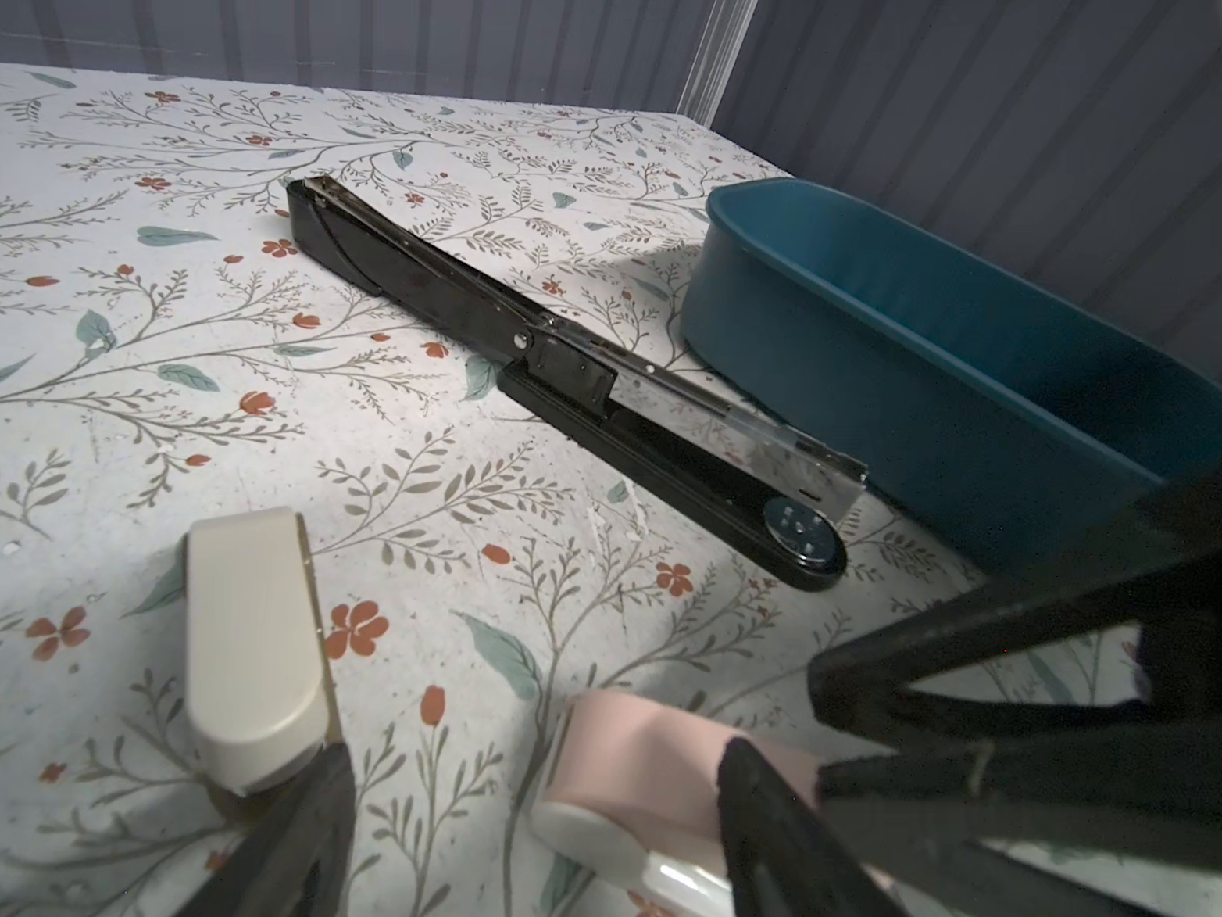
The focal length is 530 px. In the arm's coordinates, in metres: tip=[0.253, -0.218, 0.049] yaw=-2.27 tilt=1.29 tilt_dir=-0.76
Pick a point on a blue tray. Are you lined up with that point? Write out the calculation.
Blue tray: at (1012, 415)
Spot straight below the gripper: (495, 839)
Error right in the image ≈ 0.175 m
Error up in the image ≈ 0.116 m
Image right, in the arm's axes = (cos(yaw), sin(yaw)) = (cos(-2.27), sin(-2.27)) = (-0.644, -0.765)
Image up, in the arm's axes = (-sin(yaw), cos(yaw)) = (0.765, -0.644)
Move = error right × image right + error up × image up = 0.175 × (-0.644, -0.765) + 0.116 × (0.765, -0.644) = (-0.024, -0.209) m
New position = tip + move = (0.253, -0.218) + (-0.024, -0.209) = (0.229, -0.427) m
Length of the move = √((-0.024)² + (-0.209)²) = 0.210 m
Lined up (within 0.02 m)? 0.210 ≥ 0.02, so no
